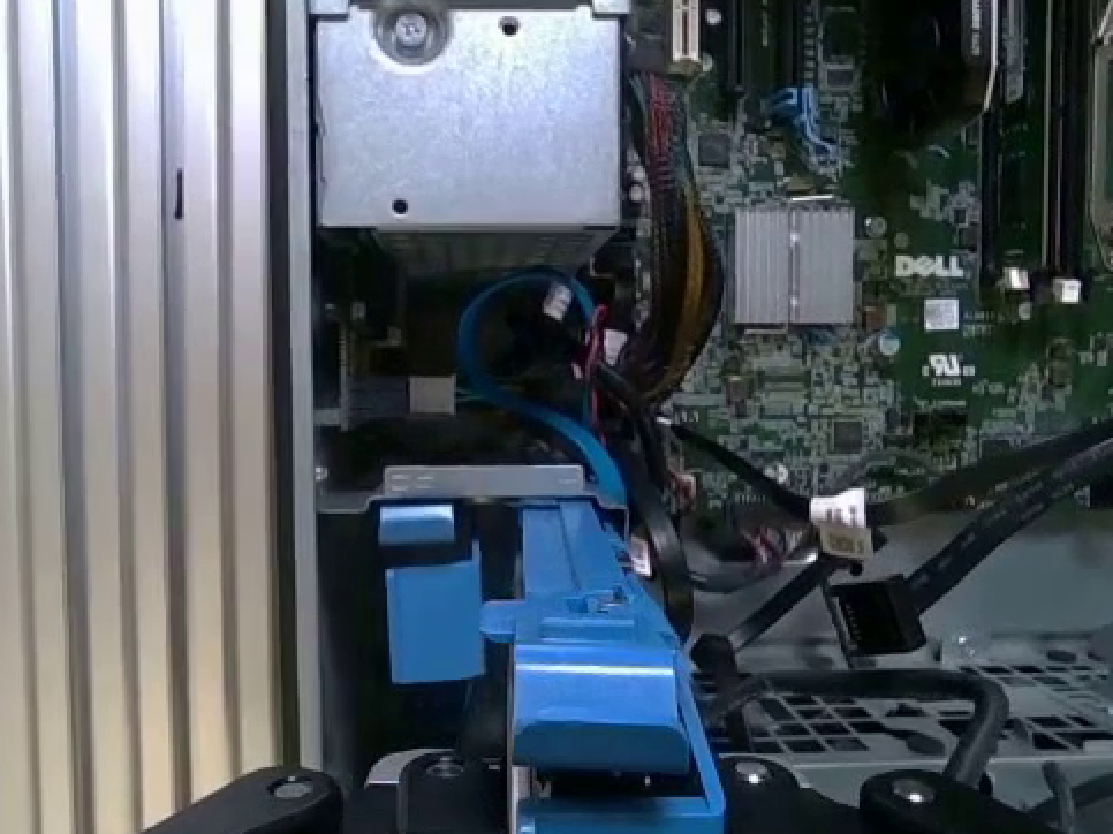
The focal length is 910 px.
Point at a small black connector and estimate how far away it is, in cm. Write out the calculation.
Location: (879, 611)
Opposite edges: (843, 628), (916, 606)
Size in the image = sqrt((916 - 843)**2 + (628 - 606)**2) = 76 px
Actual size ~ 1.4 cm
Distance = focal length * actual size / size in the image = 910 * 1.4 / 76 = 16.8 cm
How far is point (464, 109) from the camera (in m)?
0.186
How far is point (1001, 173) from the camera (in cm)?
32.5
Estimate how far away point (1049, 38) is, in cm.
31.7
